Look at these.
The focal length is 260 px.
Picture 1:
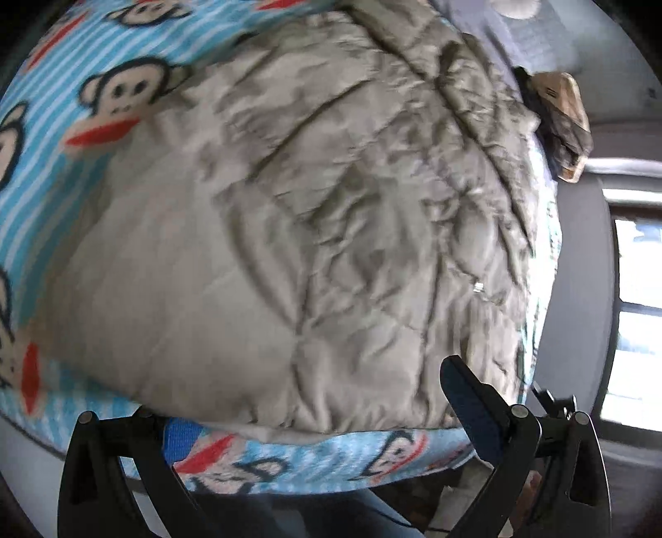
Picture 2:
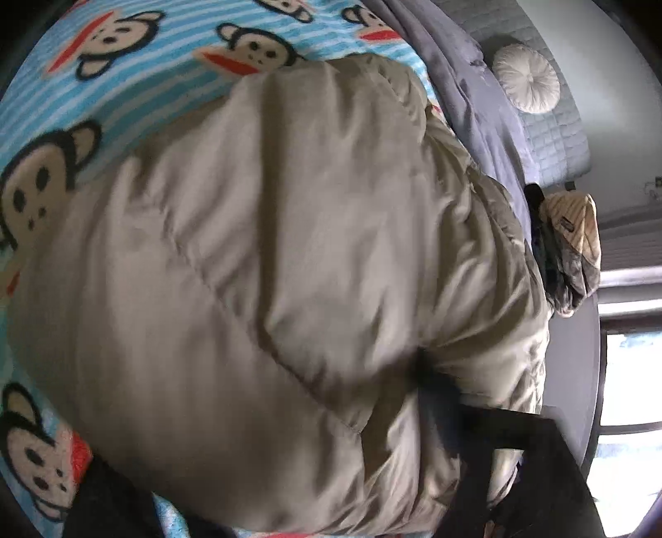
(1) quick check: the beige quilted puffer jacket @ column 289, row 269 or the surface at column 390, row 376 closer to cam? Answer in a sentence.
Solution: Comparing how far the beige quilted puffer jacket @ column 289, row 269 and the surface at column 390, row 376 are from the camera, the nearer is the beige quilted puffer jacket @ column 289, row 269.
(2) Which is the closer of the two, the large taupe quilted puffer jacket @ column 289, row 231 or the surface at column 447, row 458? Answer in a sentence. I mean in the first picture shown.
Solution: Between the large taupe quilted puffer jacket @ column 289, row 231 and the surface at column 447, row 458, the one more in the foreground is the large taupe quilted puffer jacket @ column 289, row 231.
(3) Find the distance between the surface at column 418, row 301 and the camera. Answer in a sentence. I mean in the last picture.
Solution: The surface at column 418, row 301 lies at roughly 10.8 cm from the camera.
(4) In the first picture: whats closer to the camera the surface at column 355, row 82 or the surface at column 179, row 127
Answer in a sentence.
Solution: Looking at the surface at column 355, row 82 and the surface at column 179, row 127, the camera sits closer to the surface at column 179, row 127.
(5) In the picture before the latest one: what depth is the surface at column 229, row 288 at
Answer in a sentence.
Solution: The surface at column 229, row 288 lies at roughly 9.0 cm from the camera.
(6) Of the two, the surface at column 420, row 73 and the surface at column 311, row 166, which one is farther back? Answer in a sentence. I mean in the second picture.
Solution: For the surface at column 420, row 73 versus the surface at column 311, row 166, the deeper object is the surface at column 420, row 73.
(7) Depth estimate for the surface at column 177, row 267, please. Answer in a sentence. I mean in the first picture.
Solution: Judging by eye, the surface at column 177, row 267 is 7.6 cm from the camera.
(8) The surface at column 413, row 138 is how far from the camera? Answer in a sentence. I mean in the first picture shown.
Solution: The distance between the lens and the surface at column 413, row 138 is 17.0 cm.
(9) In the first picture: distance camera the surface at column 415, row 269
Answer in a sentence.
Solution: The estimated depth of the surface at column 415, row 269 from the camera is 15.7 cm.
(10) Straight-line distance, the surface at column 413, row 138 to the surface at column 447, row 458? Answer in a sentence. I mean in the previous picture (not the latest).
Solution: From the surface at column 413, row 138 to the surface at column 447, row 458 it is 35.3 cm.
